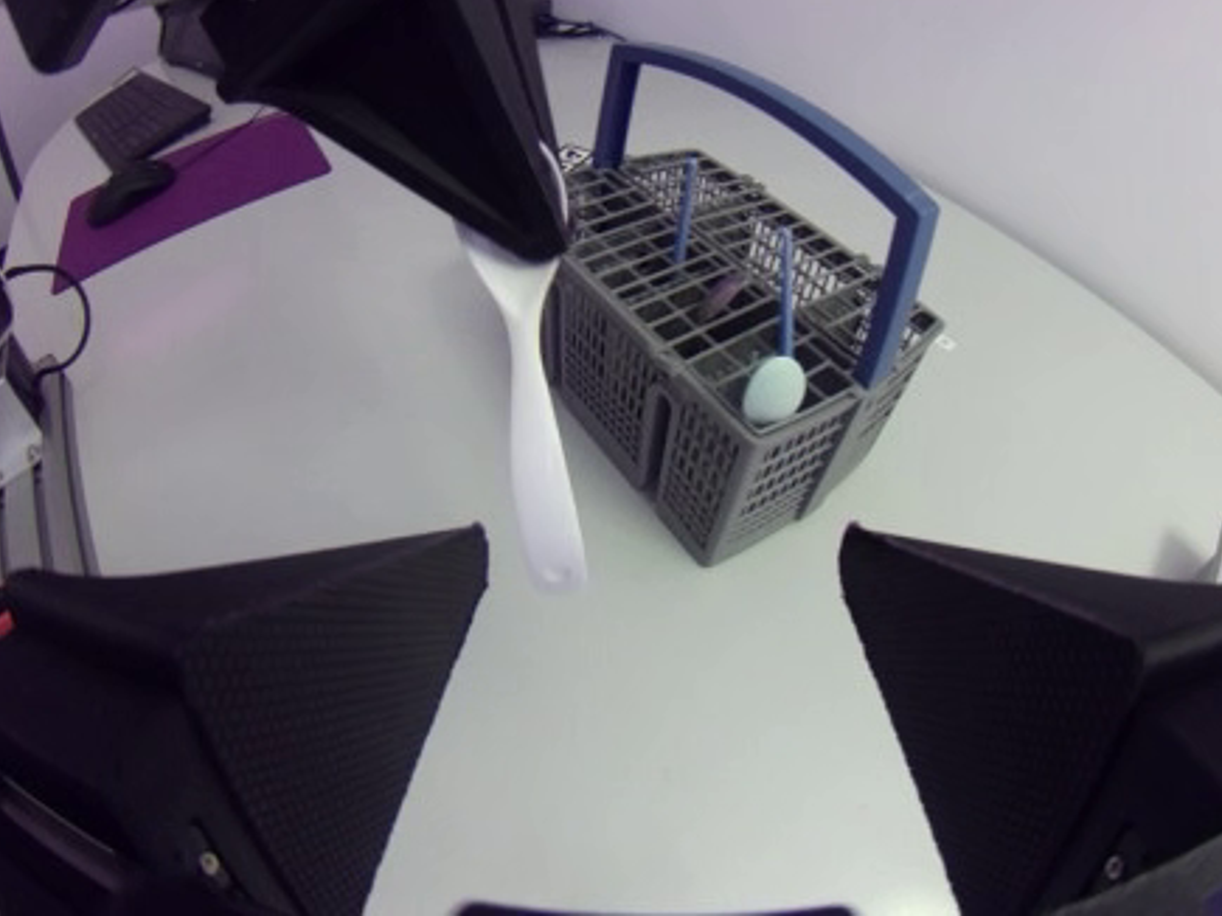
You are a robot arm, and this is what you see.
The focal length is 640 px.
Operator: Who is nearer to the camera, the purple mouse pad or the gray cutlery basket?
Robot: the gray cutlery basket
